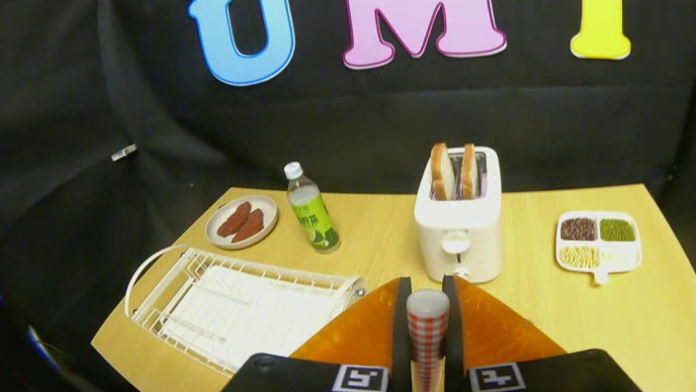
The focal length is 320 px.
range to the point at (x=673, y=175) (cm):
57
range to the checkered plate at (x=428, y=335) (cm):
10
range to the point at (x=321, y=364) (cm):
8
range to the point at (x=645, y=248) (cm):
37
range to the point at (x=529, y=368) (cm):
6
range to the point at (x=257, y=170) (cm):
95
